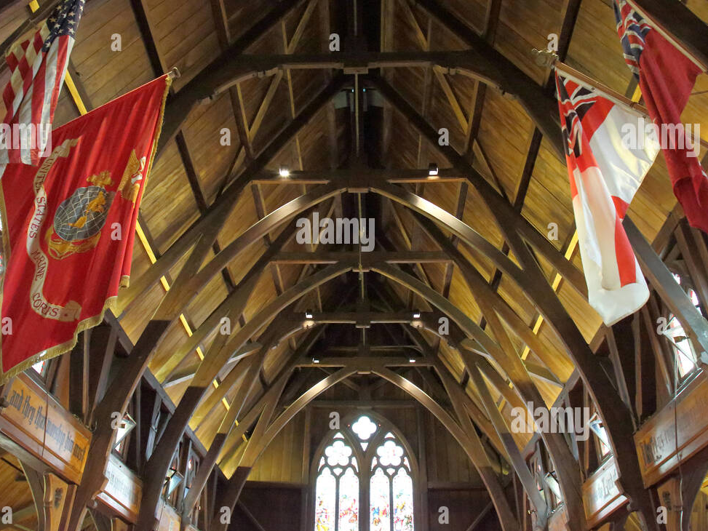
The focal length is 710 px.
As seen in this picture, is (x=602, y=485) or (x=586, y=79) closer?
(x=586, y=79)

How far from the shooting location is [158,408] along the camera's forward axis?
13473mm

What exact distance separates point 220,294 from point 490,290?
18.1ft

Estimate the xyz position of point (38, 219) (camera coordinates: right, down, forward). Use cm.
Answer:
(-268, -39, 591)

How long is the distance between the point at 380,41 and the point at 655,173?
6573 millimetres

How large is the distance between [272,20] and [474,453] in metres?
11.5

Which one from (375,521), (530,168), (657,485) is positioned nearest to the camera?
(657,485)

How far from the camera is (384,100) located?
14.0 m

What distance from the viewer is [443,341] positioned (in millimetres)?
18331

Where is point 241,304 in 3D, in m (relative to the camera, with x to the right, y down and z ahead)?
(-2.25, 0.78, 14.01)

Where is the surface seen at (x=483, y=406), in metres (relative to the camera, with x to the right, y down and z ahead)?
(3.28, 3.59, 17.98)

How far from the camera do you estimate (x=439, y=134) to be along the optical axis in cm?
1313

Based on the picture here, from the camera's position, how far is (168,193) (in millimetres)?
11386

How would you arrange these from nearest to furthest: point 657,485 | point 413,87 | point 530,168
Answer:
point 657,485 → point 530,168 → point 413,87

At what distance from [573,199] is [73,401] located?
759 centimetres

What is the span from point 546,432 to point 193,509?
849 centimetres

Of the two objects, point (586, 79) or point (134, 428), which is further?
point (134, 428)

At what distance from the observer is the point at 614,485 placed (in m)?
10.7

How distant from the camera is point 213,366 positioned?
13960 millimetres

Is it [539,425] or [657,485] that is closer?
[657,485]

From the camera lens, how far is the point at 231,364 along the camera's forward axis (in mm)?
16956

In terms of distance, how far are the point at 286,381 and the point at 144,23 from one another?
39.0ft

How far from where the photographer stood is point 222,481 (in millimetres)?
18549
